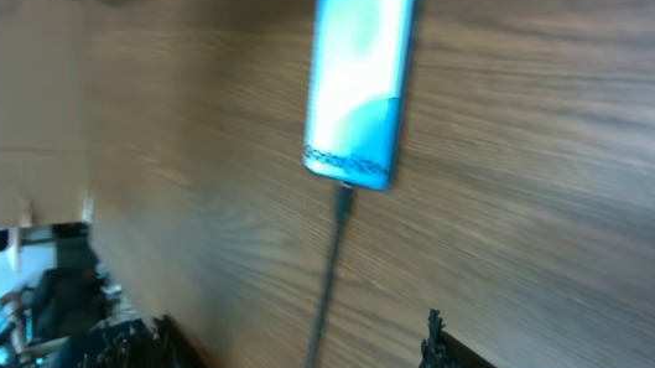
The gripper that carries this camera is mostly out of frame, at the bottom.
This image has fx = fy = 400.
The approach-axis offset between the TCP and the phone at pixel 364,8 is 19.8 centimeters.
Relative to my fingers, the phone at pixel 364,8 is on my right.
